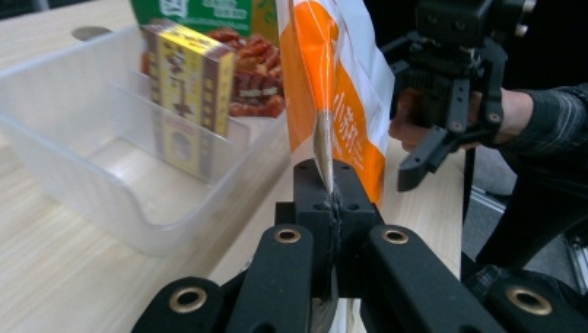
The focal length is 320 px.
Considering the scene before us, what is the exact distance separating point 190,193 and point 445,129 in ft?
0.68

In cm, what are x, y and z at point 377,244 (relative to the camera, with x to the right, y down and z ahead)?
(1.8, 1.7, 6.9)

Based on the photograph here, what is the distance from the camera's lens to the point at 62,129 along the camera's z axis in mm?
251

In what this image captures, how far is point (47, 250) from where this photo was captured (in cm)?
21.7

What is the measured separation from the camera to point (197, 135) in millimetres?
252

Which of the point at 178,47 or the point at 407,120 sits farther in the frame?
the point at 407,120

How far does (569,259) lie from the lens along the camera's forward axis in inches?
45.61

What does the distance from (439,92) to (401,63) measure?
1.37 inches

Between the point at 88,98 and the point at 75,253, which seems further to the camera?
the point at 88,98

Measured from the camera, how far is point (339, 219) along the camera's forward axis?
81mm

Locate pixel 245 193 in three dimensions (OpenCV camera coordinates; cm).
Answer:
(-4.5, 2.5, 29.4)

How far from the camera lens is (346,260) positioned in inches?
3.20

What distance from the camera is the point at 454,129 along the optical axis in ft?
0.61

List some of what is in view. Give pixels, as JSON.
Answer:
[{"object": "clear bin", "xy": [94, 136]}]

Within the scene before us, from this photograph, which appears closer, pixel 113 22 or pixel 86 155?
pixel 86 155

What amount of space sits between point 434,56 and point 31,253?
1.020 feet

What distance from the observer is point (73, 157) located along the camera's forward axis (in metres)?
0.17

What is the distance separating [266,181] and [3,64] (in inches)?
12.45
